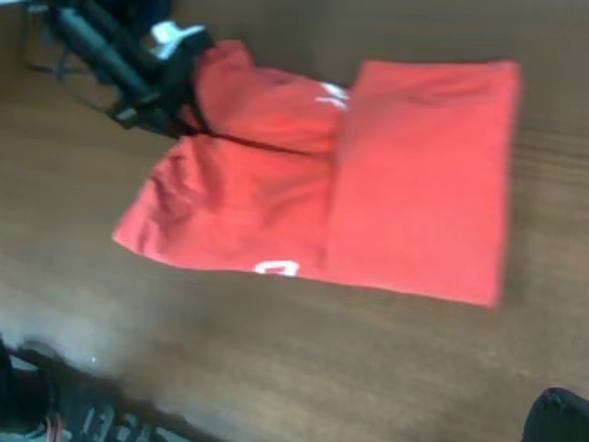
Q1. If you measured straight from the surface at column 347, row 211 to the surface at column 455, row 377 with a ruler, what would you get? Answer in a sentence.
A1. In the real scene, the surface at column 347, row 211 and the surface at column 455, row 377 are separated by 0.170 m, point to point.

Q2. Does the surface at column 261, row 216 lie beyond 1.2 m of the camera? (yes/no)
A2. no

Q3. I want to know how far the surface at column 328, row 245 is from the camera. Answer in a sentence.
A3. Measured from the camera, the surface at column 328, row 245 is 0.550 m away.

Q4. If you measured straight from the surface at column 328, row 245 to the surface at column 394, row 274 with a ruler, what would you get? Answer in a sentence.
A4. Measured point to point, the surface at column 328, row 245 and the surface at column 394, row 274 are 0.066 m apart.

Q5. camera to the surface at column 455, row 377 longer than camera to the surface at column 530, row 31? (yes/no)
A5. no

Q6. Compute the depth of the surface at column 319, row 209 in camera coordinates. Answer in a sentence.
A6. From where the picture was taken, the surface at column 319, row 209 is about 0.572 m away.

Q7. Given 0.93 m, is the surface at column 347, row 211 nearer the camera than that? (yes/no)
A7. yes

